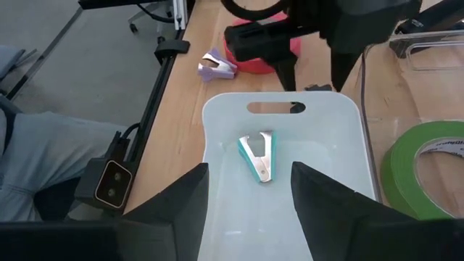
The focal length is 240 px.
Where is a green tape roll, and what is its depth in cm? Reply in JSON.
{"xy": [437, 136], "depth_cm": 22.7}
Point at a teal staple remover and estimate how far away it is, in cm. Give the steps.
Location: (262, 164)
Edges: (243, 156), (274, 156)
Apparent span = 274 - 243 = 31 px
True span ≈ 3.4 cm
Distance = focal length * true span / apparent span = 240 * 3.4 / 31 = 26.3 cm
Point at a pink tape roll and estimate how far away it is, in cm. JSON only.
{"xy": [255, 66], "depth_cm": 33.7}
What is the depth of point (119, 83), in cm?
153.5
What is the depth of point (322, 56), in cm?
34.8
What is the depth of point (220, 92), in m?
0.341
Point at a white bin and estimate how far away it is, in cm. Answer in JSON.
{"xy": [254, 232], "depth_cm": 23.1}
